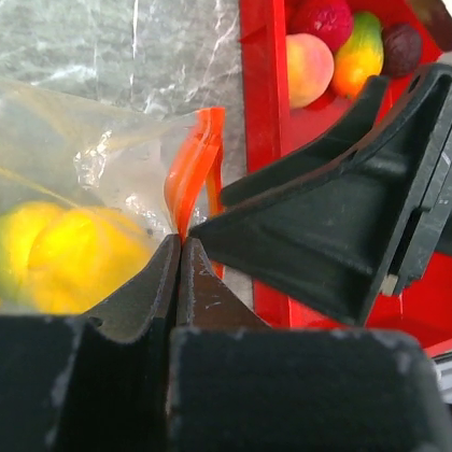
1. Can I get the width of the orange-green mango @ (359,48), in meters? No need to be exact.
0.05 m
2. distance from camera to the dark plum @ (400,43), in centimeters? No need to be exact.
51 cm
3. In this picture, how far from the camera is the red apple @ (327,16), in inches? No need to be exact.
17 in
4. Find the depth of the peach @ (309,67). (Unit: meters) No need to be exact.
0.41 m
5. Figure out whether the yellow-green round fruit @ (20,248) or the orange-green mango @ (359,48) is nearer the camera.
The yellow-green round fruit
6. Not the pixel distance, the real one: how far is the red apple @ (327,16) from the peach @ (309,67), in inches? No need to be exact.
3 in
